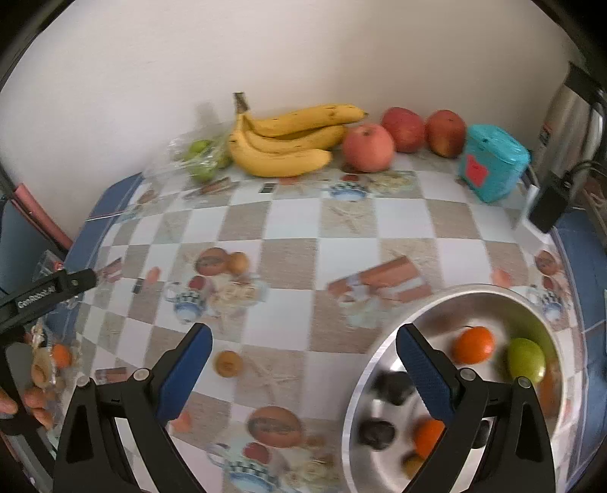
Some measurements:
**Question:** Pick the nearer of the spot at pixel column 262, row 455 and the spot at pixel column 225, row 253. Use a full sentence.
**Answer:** Out of the spot at pixel column 262, row 455 and the spot at pixel column 225, row 253, closest to the camera is the spot at pixel column 262, row 455.

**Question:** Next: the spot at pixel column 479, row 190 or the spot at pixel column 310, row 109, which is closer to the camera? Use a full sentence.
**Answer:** The nearer to the camera, of the spot at pixel column 479, row 190 and the spot at pixel column 310, row 109, is the spot at pixel column 479, row 190.

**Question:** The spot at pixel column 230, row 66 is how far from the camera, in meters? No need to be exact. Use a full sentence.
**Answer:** In camera coordinates, the spot at pixel column 230, row 66 has a depth of 0.30 m.

